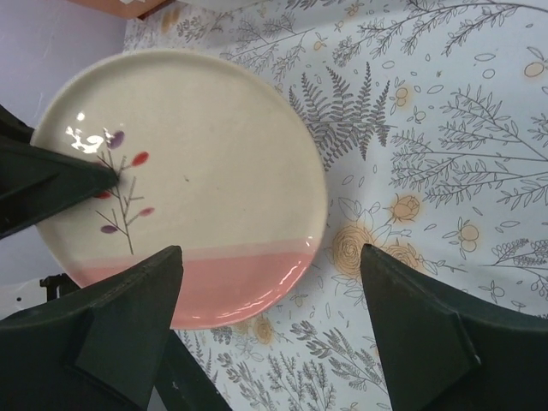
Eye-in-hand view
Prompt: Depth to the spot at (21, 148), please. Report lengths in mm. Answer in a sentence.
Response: The camera sees the spot at (21, 148) at a depth of 210 mm.

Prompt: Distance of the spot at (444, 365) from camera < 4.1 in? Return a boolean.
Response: True

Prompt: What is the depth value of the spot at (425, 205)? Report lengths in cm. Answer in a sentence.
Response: Relative to the camera, the spot at (425, 205) sits at a depth of 22.6 cm.

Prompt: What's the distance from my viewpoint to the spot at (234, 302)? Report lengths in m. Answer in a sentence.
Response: From where the picture was taken, the spot at (234, 302) is about 0.256 m away.

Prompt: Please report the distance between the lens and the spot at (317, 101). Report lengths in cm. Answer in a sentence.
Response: In this image, the depth of the spot at (317, 101) is roughly 30.5 cm.

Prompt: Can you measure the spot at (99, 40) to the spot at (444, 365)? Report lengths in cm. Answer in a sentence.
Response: The spot at (99, 40) and the spot at (444, 365) sit about 91.3 cm from each other.

